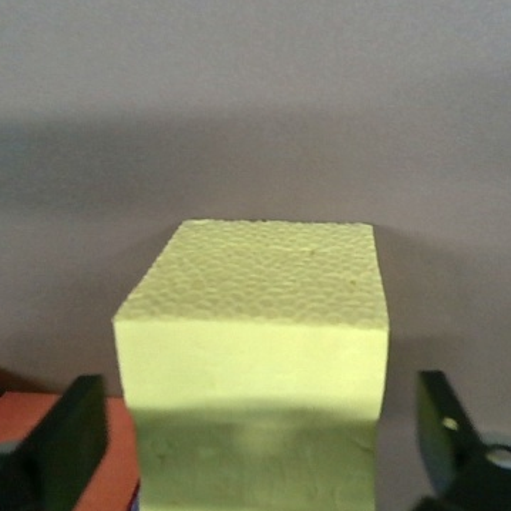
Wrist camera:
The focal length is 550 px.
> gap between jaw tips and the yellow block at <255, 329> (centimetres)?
5.5
